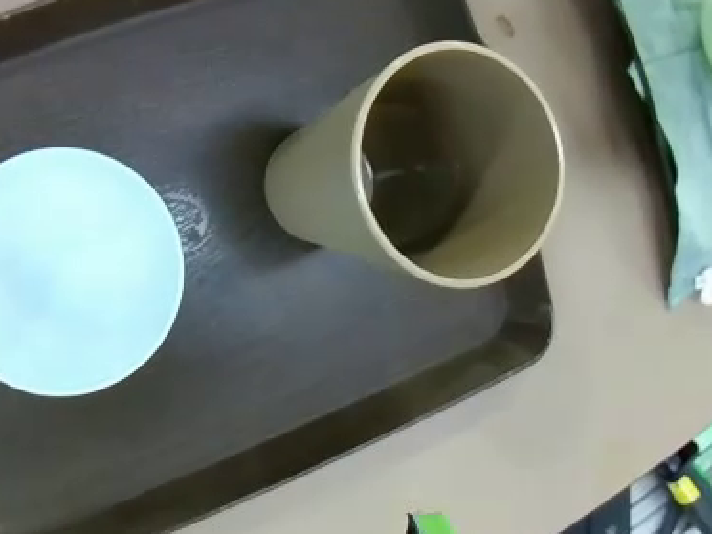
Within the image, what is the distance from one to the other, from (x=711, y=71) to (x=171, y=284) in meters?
0.450

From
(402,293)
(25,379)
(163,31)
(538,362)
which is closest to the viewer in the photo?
(25,379)

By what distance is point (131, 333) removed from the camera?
317mm

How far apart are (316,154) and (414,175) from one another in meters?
0.103

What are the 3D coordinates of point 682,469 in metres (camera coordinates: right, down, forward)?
(0.357, 0.212, 0.674)

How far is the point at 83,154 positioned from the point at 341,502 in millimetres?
260

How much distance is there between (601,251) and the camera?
1.566 ft

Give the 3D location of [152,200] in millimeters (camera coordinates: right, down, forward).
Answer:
(-92, -31, 306)

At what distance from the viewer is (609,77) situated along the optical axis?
1.548 ft

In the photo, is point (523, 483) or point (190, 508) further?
point (523, 483)

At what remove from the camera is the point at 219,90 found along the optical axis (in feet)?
1.206

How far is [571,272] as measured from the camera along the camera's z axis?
468mm

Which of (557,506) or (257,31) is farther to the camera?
(557,506)

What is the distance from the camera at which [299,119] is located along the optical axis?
385 mm

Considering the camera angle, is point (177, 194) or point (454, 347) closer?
point (177, 194)

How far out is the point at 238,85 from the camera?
1.219 feet

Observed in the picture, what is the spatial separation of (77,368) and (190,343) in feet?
0.248

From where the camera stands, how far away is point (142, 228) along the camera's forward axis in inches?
12.40

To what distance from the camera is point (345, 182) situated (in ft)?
0.759

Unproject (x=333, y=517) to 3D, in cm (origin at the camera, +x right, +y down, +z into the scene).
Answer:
(-1.2, 15.6, 41.5)

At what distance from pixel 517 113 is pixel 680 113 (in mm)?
290

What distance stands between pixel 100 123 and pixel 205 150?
0.059 meters

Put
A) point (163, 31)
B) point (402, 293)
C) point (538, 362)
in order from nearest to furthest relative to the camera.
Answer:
point (163, 31), point (402, 293), point (538, 362)
